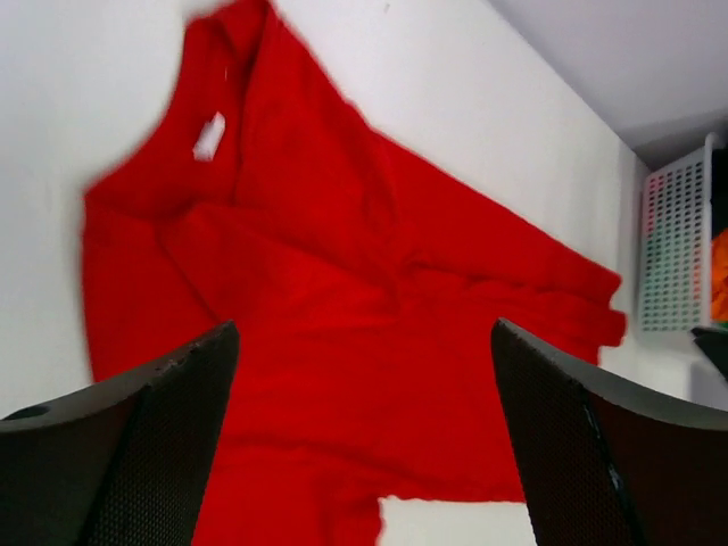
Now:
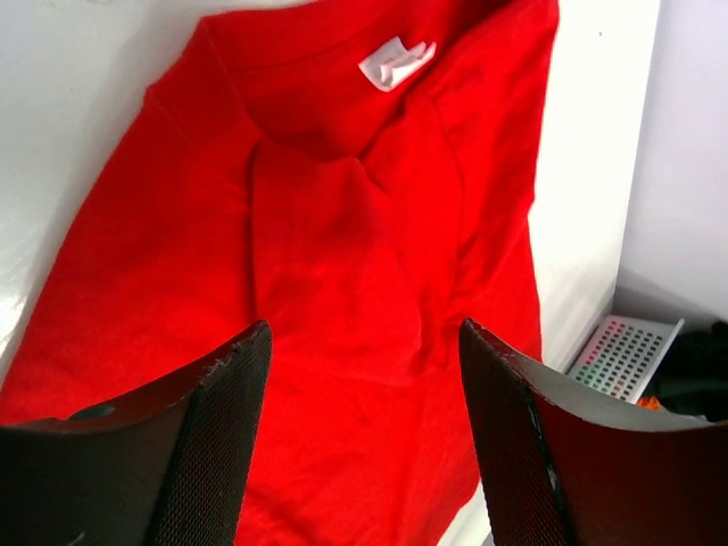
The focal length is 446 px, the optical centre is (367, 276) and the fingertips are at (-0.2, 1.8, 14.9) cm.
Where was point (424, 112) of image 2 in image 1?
[256, 150]
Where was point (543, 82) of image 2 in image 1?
[326, 80]
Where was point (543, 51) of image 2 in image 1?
[309, 65]
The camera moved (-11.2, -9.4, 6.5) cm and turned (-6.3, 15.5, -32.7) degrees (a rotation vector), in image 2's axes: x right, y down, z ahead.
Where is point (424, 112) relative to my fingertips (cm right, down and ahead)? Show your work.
Match in image 1: (256, 150)
Lens distortion: small
Corrected for the turn = (256, 150) rotated by (6.3, -15.5, 32.7) degrees = (231, 1)
Disparity in x = 231 − 424 = -193 px
Pixels from centre = 231 − 367 = -136 px
Depth = (focal length × move right − pixels from centre × move ahead) ÷ disparity = (446 × (-11.2) − (-136) × 6.5) ÷ (-193) = (-4995.2 − (-884)) ÷ (-193) = -4111.2 ÷ (-193) = 21.3 cm
Right of the camera = (x − centre x) × depth ÷ focal length = (424 − 367) × 21.3 ÷ 446 = 2.7 cm
Down from the camera = (y − centre y) × depth ÷ focal length = (112 − 276) × 21.3 ÷ 446 = -7.8 cm
From the fingertips = (right, down, depth) − fingertips = (2.7, -7.8, 21.3) − (-0.2, 1.8, 14.9) = (2.9, -9.6, 6.4) cm
If I closed now, would that point be between the fingertips? no
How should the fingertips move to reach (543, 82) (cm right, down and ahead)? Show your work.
Match in image 1: (326, 80)
Lens distortion: small
Corrected for the turn = (326, 80) rotated by (6.3, -15.5, 32.7) degrees = (340, -11)
Disparity in x = 340 − 543 = -203 px
Pixels from centre = 340 − 367 = -27 px
Depth = (focal length × move right − pixels from centre × move ahead) ÷ disparity = (446 × (-11.2) − (-27) × 6.5) ÷ (-203) = (-4995.2 − (-175.5)) ÷ (-203) = -4819.7 ÷ (-203) = 23.7 cm
Right of the camera = (x − centre x) × depth ÷ focal length = (543 − 367) × 23.7 ÷ 446 = 9.4 cm
Down from the camera = (y − centre y) × depth ÷ focal length = (82 − 276) × 23.7 ÷ 446 = -10.3 cm
From the fingertips = (right, down, depth) − fingertips = (9.4, -10.3, 23.7) − (-0.2, 1.8, 14.9) = (9.6, -12.1, 8.8) cm
If I closed now, would that point be between the fingertips? no
